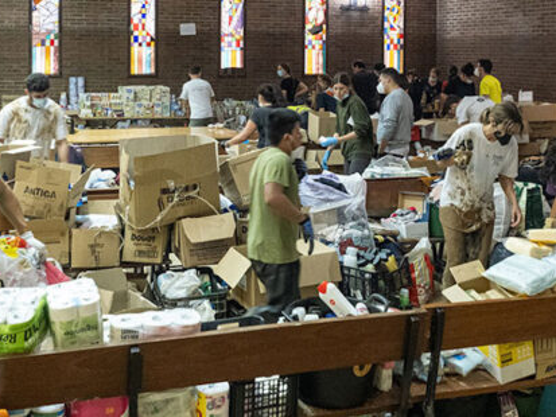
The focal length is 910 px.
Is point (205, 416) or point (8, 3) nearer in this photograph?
point (205, 416)

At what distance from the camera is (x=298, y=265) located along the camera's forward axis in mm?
5023

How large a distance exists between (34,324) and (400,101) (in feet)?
19.3

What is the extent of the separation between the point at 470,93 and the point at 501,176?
8.94 meters

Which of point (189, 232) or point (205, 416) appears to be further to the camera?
point (189, 232)

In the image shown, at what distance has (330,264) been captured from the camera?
5.67 meters

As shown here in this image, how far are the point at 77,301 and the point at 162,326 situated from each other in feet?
1.09

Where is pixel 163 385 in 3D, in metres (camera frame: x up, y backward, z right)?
(-0.62, -3.20, -0.40)

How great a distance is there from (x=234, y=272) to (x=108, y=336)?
1.81 metres

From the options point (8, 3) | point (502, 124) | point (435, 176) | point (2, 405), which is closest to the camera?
point (2, 405)

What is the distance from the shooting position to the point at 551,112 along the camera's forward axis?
11.0 meters

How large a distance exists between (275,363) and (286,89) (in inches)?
429

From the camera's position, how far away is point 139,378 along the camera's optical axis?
3.14 m

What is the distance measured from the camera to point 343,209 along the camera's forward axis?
23.0ft

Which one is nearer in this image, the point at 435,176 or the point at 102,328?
the point at 102,328

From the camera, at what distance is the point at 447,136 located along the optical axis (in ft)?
38.3

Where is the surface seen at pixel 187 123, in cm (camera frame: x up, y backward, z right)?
(141, -1517, -149)

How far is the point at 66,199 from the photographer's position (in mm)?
5947

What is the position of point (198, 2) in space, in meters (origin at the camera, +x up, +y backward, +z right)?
(3.75, -16.65, -1.44)

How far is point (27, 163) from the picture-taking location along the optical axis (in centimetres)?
583

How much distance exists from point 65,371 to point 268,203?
185 centimetres

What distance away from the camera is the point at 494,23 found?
1635 cm

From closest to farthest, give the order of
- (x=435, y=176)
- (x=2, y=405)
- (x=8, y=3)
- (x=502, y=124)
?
(x=2, y=405) < (x=502, y=124) < (x=435, y=176) < (x=8, y=3)
